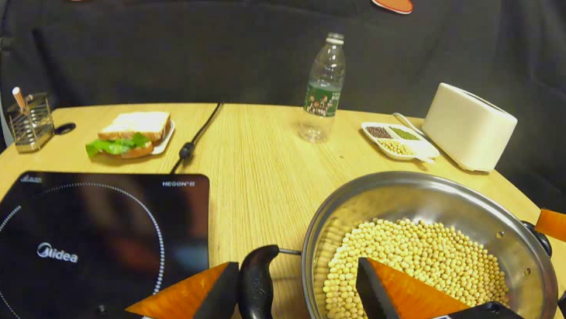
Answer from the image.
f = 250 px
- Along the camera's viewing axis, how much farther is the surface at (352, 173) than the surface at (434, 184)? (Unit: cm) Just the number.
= 15.5
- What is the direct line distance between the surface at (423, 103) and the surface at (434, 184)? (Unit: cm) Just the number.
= 65.9
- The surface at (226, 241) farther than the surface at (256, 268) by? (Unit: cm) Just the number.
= 11.0
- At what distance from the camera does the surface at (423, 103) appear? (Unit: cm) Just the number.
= 76.5
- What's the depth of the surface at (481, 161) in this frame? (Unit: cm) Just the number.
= 43.5
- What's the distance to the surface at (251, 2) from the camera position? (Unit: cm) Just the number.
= 49.6
